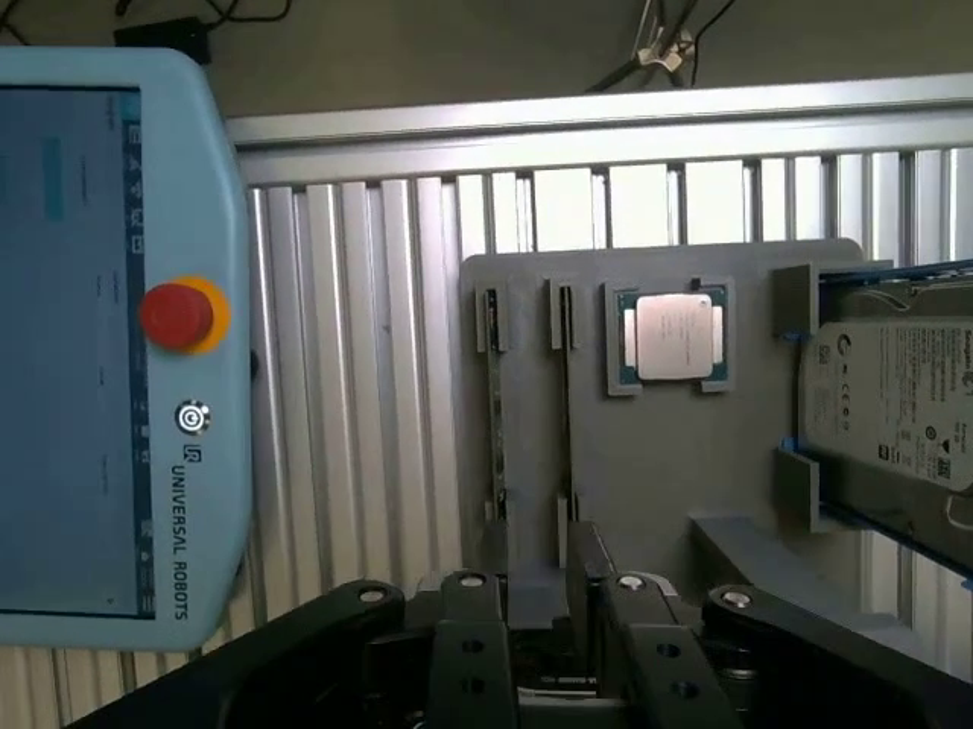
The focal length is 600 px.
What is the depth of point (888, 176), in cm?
31.1
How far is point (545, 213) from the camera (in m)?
0.32
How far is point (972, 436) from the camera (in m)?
0.20
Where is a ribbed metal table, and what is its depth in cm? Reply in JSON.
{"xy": [382, 381], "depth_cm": 33.2}
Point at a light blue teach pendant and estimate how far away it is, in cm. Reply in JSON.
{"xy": [107, 350], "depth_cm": 29.3}
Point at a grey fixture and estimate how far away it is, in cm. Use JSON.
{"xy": [669, 486], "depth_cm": 31.8}
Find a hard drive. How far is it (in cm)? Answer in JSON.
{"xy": [897, 412], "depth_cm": 23.3}
